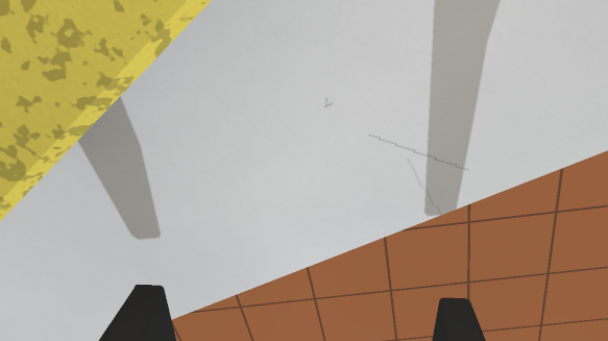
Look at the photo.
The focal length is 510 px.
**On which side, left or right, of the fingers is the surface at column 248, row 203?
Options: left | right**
left

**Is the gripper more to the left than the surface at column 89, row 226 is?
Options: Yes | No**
No

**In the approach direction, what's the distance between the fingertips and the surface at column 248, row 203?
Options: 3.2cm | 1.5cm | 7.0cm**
1.5cm

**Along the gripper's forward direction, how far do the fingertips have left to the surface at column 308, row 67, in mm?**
15mm.

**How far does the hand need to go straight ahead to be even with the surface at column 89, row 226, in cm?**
1.3cm.

